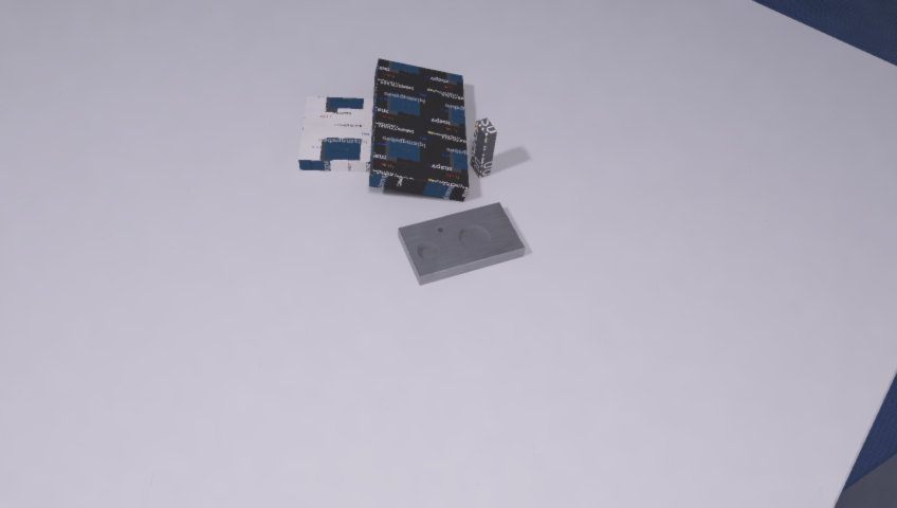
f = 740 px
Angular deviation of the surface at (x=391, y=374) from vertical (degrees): 90
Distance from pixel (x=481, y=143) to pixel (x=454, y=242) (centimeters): 9.0
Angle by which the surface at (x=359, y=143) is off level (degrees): 0
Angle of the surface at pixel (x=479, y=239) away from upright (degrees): 90
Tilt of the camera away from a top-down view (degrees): 37
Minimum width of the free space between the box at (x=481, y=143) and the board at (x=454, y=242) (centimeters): 3.8
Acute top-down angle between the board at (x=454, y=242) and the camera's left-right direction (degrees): 22
